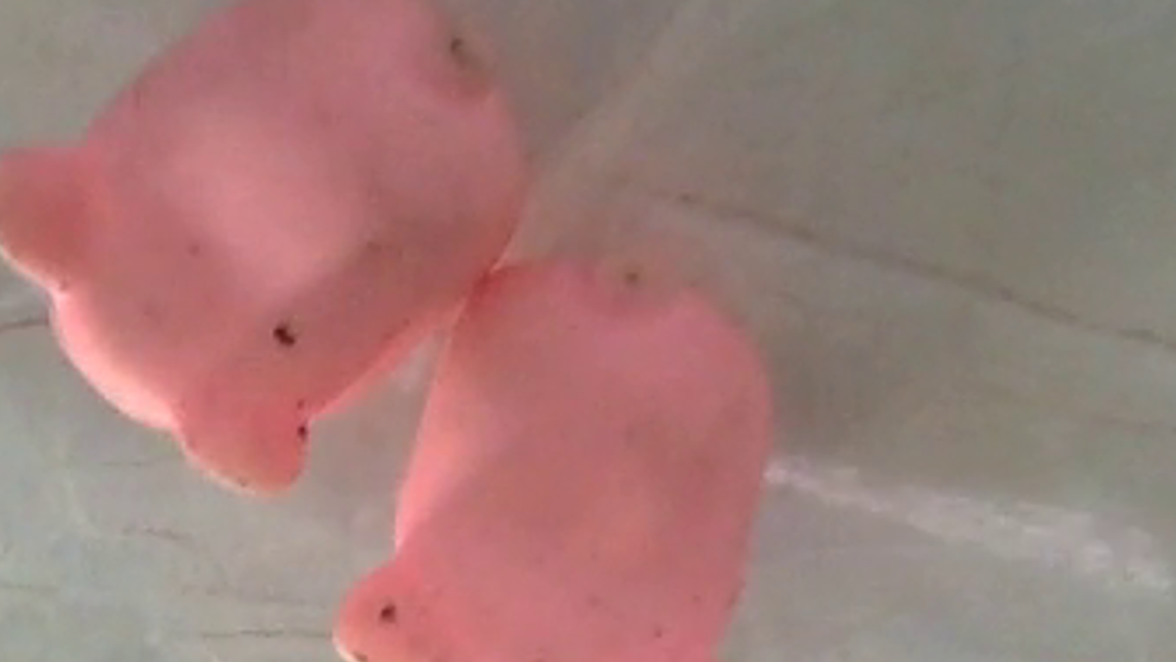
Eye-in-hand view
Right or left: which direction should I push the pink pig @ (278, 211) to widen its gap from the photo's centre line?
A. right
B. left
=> B.
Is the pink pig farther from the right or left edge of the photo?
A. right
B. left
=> A.
